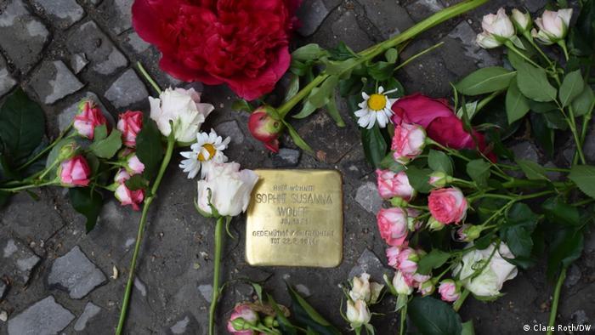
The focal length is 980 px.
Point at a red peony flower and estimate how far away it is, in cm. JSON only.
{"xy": [438, 122], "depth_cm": 88.2}
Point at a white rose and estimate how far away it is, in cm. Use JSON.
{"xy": [179, 113], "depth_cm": 93.5}
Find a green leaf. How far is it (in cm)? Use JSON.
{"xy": [485, 81], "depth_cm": 92.1}
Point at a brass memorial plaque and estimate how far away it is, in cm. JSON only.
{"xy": [296, 218], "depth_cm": 96.6}
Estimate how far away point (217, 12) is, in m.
0.913
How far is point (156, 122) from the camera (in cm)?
94.5
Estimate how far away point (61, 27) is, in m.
0.992
